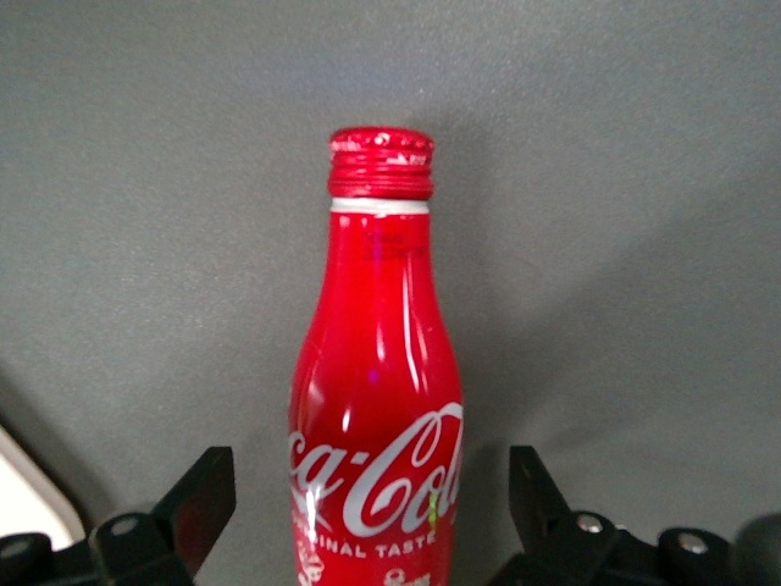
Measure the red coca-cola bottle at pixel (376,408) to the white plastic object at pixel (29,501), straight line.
16.1 cm
